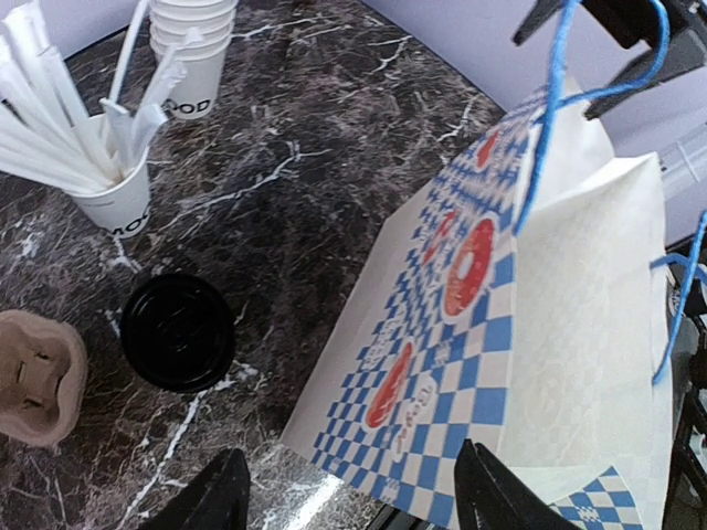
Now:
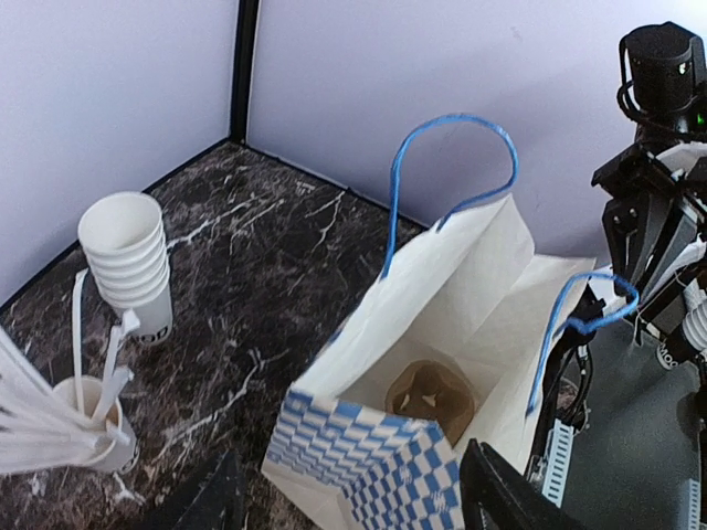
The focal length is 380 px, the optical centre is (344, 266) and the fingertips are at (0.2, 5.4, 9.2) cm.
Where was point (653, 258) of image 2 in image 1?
out of view
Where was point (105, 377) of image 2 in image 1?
[139, 109]
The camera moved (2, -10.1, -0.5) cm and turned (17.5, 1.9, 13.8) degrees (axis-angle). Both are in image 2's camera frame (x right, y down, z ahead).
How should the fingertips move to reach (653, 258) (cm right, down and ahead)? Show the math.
Match in image 1: out of view, so can't triangulate
Estimated depth ≈ 21.3 cm
Right of the camera ≈ 22.6 cm
Down from the camera ≈ -0.6 cm
From the fingertips = (right, down, depth) - fingertips = (22.6, -0.6, 21.3) - (0.2, 5.4, 9.2) = (22.4, -6.0, 12.1) cm
Would the fingertips close on that exact spot? no
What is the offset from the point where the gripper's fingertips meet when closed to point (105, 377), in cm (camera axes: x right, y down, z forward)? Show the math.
Match in image 1: (139, 109)
Lens distortion: too large to triangulate
Estimated depth ≈ 25.8 cm
Right of the camera ≈ -19.4 cm
Down from the camera ≈ 9.0 cm
From the fingertips = (right, down, depth) - fingertips = (-19.4, 9.0, 25.8) - (0.2, 5.4, 9.2) = (-19.6, 3.6, 16.6) cm
Would the fingertips close on that exact spot? no
